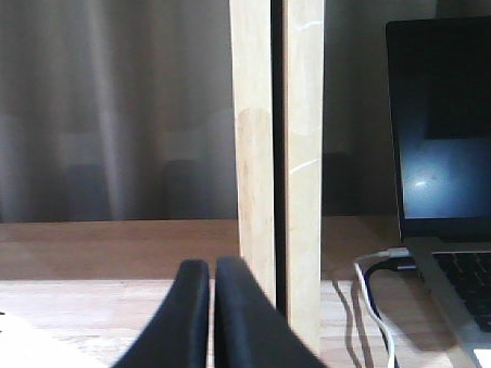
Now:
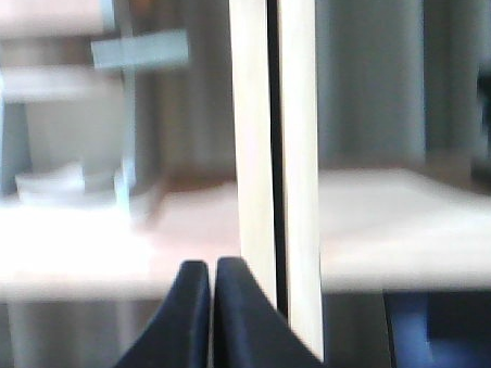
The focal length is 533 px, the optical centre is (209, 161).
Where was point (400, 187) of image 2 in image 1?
out of view
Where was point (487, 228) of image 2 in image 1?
out of view
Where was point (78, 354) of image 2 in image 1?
[60, 152]
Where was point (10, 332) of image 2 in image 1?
out of view
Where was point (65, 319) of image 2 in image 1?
[44, 113]
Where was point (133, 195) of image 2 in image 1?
out of view
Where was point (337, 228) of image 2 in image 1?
out of view
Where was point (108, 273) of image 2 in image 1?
out of view
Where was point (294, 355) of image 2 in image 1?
on the gripper
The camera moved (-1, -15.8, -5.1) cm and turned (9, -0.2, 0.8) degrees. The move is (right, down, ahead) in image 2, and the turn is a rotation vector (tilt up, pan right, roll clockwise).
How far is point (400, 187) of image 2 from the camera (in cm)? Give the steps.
In image 1: out of view, so can't triangulate
Depth by eye: about 42.5 cm
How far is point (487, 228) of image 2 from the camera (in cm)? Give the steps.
In image 1: out of view, so can't triangulate
Depth by eye: about 31.7 cm
